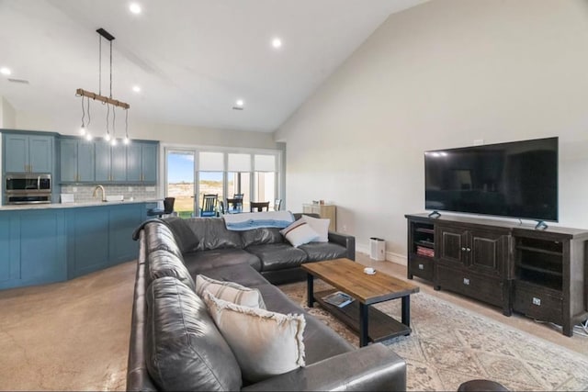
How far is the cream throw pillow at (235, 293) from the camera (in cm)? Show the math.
Opposite edges: (195, 283), (263, 300)
Real span ≈ 34.7 cm
Span in pixels = √((263 - 195)² + (300 - 283)²) = 70 px
Focal length ≈ 290 px
Distance = focal length · real span / span in pixels = 290 · 34.7 / 70 = 143.8 cm
